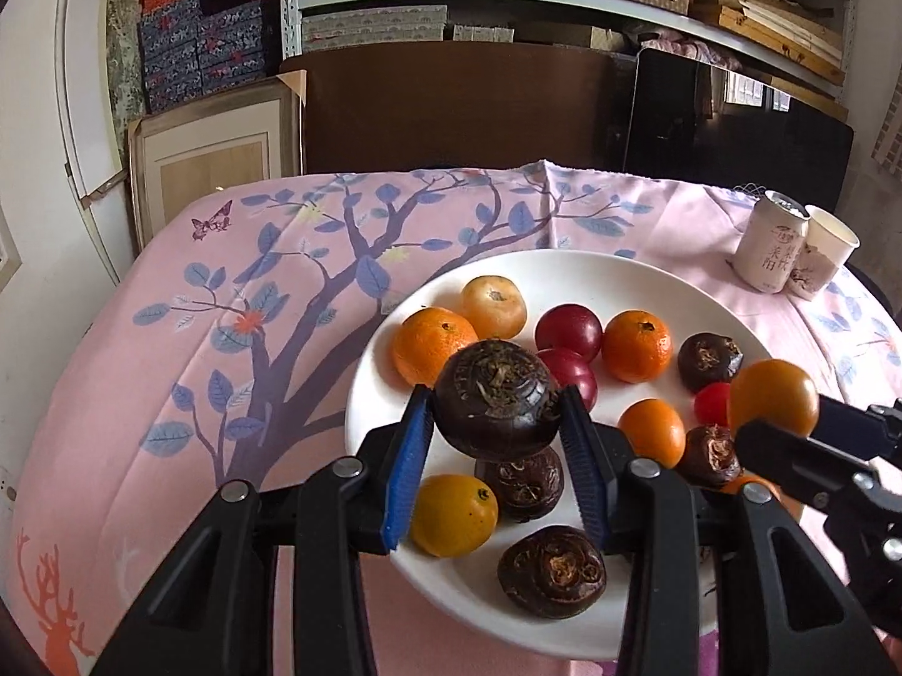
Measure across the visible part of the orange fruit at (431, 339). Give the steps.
True size ~ 4.4 cm
Opposite edges: (398, 373), (457, 314)
Apparent size = sqrt((457 - 398)**2 + (373 - 314)**2) = 83 px
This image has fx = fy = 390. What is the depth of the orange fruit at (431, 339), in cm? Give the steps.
Depth = focal length * true size / apparent size = 390 * 4.4 / 83 = 20.7 cm
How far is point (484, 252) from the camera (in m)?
0.33
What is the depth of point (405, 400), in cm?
19.9
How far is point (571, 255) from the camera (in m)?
0.28
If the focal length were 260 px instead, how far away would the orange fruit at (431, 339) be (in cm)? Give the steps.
Depth = focal length * true size / apparent size = 260 * 4.4 / 83 = 13.8 cm
